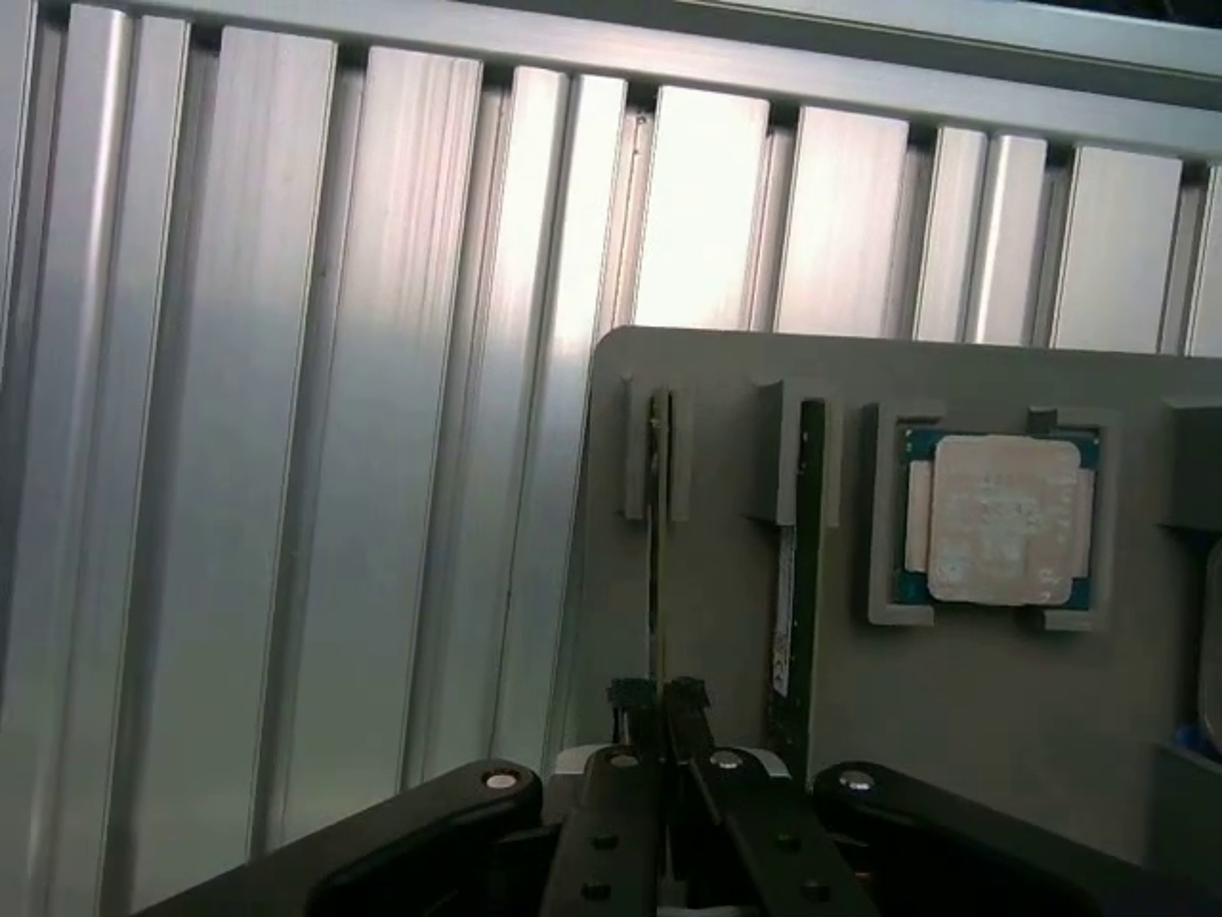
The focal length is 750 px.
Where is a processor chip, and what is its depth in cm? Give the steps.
Location: (1007, 507)
Edges: (1001, 604), (1013, 436)
Span in pixels = sqrt((1013 - 1001)**2 + (604 - 436)**2) = 168 px
Actual span ~ 4.3 cm
Distance = focal length * actual span / span in pixels = 750 * 4.3 / 168 = 19.2 cm
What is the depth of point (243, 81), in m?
0.204
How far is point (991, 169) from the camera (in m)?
0.213
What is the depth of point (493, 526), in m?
0.208
